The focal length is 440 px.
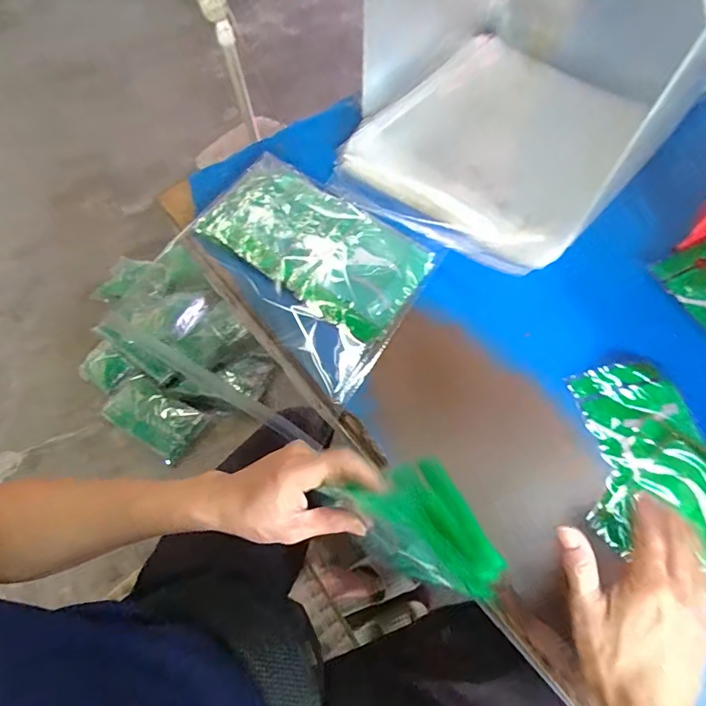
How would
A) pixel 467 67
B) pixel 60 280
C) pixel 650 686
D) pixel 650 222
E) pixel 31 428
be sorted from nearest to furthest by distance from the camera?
pixel 650 686 → pixel 650 222 → pixel 467 67 → pixel 31 428 → pixel 60 280

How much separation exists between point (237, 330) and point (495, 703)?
1.010 metres

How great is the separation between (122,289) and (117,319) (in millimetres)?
116

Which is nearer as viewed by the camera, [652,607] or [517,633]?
[652,607]

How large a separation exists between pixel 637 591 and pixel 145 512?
1.256ft

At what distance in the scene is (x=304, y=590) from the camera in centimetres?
66.7

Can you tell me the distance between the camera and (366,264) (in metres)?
0.535

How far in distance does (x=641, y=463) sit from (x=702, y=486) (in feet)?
0.184

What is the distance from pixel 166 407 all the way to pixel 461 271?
3.145 feet

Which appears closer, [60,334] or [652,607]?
[652,607]

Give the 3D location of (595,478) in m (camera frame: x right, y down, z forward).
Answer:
(0.239, 0.123, 0.427)

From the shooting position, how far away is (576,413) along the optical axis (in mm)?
463

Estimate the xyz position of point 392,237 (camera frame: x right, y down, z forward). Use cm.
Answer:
(5.0, -14.5, 54.7)

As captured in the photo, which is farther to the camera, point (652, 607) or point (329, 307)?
point (329, 307)

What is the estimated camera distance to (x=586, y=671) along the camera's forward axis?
300mm

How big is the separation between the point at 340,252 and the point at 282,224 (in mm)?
88

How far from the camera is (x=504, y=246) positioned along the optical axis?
545mm

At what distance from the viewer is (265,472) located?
1.195ft

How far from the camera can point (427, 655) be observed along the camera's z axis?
47.5 centimetres

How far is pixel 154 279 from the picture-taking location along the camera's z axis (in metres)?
1.380

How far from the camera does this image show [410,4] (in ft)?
1.923

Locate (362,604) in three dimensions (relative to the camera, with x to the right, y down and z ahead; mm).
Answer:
(21, 555, 975)

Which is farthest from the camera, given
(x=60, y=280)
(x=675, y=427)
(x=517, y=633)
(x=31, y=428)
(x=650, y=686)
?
(x=60, y=280)
